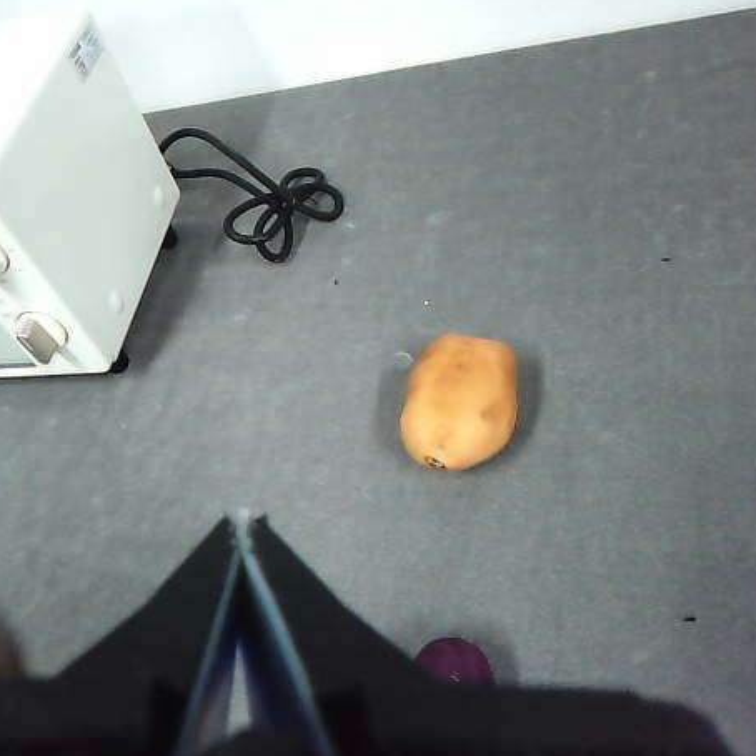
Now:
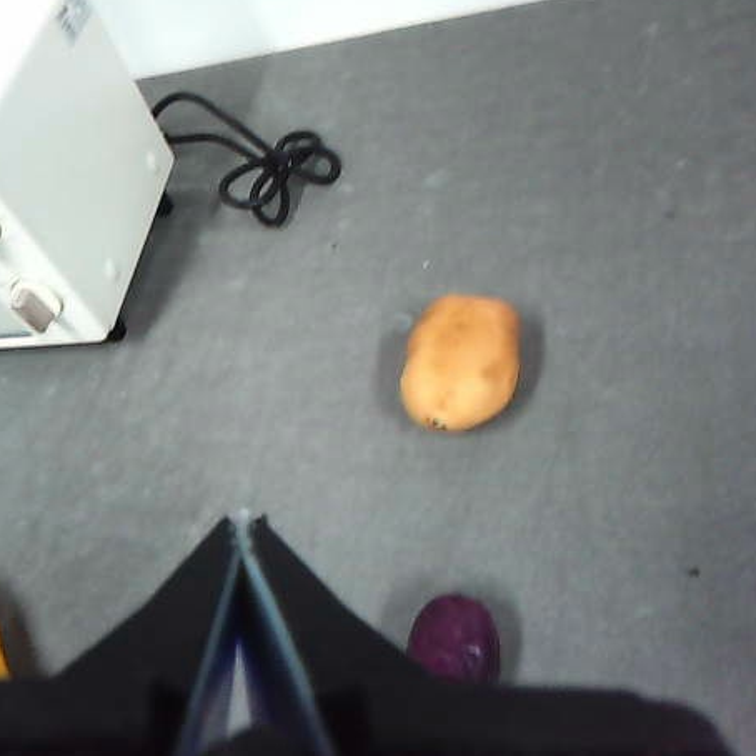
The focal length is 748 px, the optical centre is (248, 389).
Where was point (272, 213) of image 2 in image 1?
[275, 249]
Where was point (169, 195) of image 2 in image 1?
[174, 229]
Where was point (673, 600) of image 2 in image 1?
[671, 646]
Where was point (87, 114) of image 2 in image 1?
[95, 150]
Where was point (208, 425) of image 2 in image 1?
[208, 459]
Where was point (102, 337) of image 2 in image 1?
[105, 368]
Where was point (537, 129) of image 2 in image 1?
[536, 171]
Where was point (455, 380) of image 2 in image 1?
[455, 419]
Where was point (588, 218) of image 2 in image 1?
[587, 261]
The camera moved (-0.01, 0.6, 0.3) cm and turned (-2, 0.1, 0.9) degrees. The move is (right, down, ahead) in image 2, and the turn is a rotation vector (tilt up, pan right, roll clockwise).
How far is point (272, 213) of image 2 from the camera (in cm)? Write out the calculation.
Same point in image 1: (275, 249)
Lens distortion: small
Corrected for the turn = (275, 249) rotated by (2, -0.1, -0.9) degrees = (271, 221)
Shift in y = 221 - 213 = 8 px, too small to triangulate
Depth by eye ~ 62.4 cm
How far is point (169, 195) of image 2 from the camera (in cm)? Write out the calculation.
Same point in image 1: (174, 229)
Lens distortion: small
Corrected for the turn = (174, 229) rotated by (2, -0.1, -0.9) degrees = (169, 203)
Shift in y = 203 - 195 = 8 px, too small to triangulate
Depth by eye ~ 69.7 cm
